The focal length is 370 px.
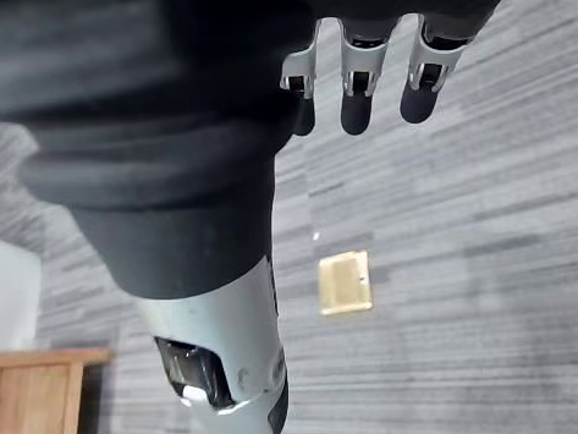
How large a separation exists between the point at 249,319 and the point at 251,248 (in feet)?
0.06

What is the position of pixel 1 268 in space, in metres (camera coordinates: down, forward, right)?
(0.215, 1.643, -1.200)

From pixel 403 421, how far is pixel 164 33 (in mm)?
688

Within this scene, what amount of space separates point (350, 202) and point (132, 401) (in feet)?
2.77

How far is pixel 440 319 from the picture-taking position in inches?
23.35

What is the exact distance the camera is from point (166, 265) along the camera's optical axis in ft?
0.23

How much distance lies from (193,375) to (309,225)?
0.71m

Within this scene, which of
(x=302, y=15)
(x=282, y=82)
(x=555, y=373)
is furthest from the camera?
(x=555, y=373)

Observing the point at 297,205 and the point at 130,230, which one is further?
the point at 297,205

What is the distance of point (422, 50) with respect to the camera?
0.13m

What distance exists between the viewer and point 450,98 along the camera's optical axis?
658mm

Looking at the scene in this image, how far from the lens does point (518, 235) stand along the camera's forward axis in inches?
21.70

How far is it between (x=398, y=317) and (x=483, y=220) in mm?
217

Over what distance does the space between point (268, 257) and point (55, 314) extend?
1746mm

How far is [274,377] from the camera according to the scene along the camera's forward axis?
92mm

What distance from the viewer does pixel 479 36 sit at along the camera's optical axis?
64.6 cm

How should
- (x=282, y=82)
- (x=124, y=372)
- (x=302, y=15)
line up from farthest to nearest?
(x=124, y=372), (x=282, y=82), (x=302, y=15)

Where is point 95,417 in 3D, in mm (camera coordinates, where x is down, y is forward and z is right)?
(613, 1181, -588)

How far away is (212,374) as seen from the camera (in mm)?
82

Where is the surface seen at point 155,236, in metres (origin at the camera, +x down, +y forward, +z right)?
(0.003, 0.066, -0.023)

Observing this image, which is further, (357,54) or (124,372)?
(124,372)

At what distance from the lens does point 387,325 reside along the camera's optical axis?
642 mm
